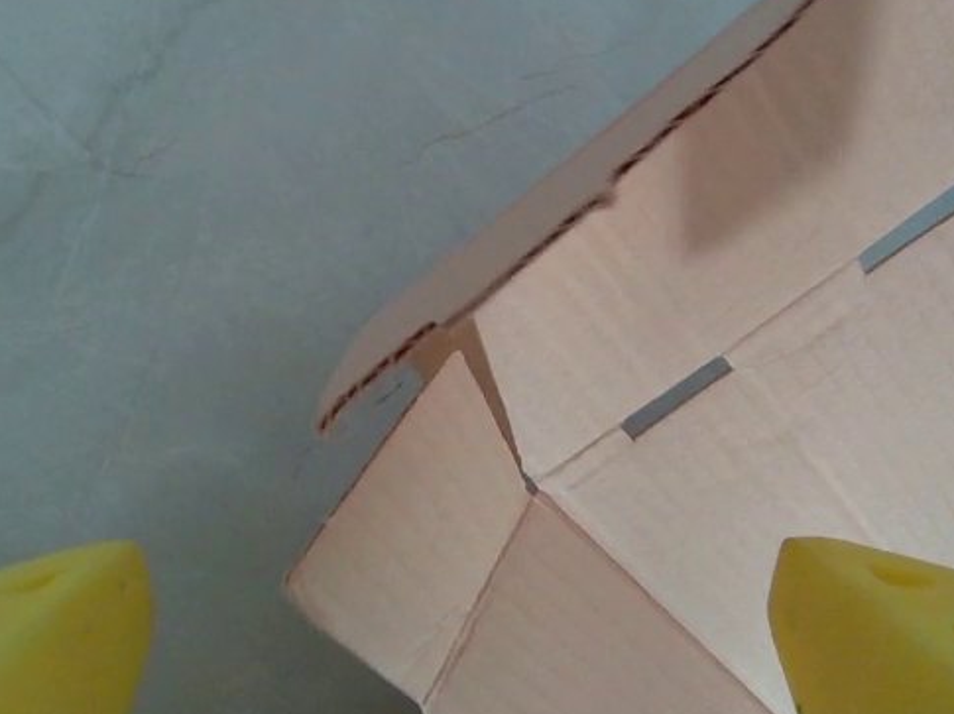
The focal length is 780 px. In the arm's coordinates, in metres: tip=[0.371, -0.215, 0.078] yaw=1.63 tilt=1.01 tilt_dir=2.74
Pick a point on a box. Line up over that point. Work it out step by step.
Box: pixel (789, 307)
Spot straight below the gripper: (268, 593)
Error right in the picture ≈ 0.051 m
Error up in the picture ≈ 0.041 m
Picture right, in the arm's axes = (cos(yaw), sin(yaw)) = (cos(1.63), sin(1.63)) = (-0.059, 0.998)
Picture up, in the arm's axes = (-sin(yaw), cos(yaw)) = (-0.998, -0.059)
Move = error right × picture right + error up × picture up = 0.051 × (-0.059, 0.998) + 0.041 × (-0.998, -0.059) = (-0.044, 0.048) m
New position = tip + move = (0.371, -0.215) + (-0.044, 0.048) = (0.327, -0.167) m
Distance to move = √((-0.044)² + 0.048²) = 0.065 m
Lined up before the move (within 0.02 m)? 0.065 ≥ 0.02, so no
